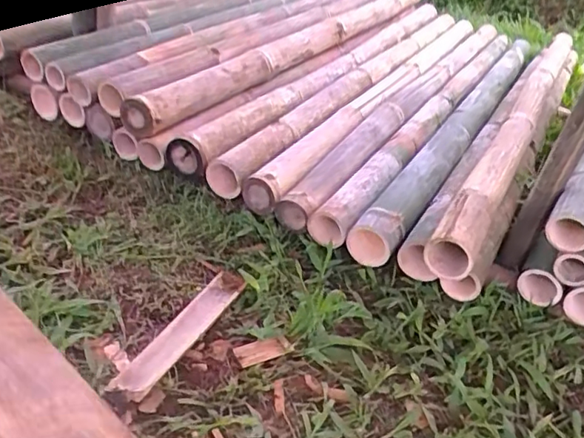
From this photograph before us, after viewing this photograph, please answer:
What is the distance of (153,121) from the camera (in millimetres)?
1184

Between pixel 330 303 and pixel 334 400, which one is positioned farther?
pixel 330 303

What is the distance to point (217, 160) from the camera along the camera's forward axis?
1109 mm

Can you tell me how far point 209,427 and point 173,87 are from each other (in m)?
0.806

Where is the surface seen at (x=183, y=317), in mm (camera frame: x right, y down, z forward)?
(-174, 158, 914)

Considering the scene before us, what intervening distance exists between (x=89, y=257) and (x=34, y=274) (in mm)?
94

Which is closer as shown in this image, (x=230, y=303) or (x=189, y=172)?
(x=230, y=303)

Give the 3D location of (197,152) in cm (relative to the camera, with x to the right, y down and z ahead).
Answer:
(-20.4, -14.3, 123.3)

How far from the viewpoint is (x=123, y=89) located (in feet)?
4.185

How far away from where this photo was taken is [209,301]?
955 millimetres

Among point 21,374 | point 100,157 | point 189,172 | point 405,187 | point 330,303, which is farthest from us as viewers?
point 100,157

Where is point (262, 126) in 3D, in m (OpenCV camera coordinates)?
(-0.071, -0.220, 1.363)

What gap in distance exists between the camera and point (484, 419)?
801 millimetres

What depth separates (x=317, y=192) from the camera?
3.596ft

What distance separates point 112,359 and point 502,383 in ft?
1.939

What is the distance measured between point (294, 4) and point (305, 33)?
1.189 feet

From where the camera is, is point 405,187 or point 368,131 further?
point 368,131

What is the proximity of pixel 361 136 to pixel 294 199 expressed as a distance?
1.027 ft

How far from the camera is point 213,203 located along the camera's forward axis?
46.47 inches

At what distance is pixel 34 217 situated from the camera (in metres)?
1.091

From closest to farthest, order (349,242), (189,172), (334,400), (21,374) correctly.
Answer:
(21,374) < (334,400) < (349,242) < (189,172)

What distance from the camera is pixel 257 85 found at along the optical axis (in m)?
1.509

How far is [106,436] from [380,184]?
2.896ft
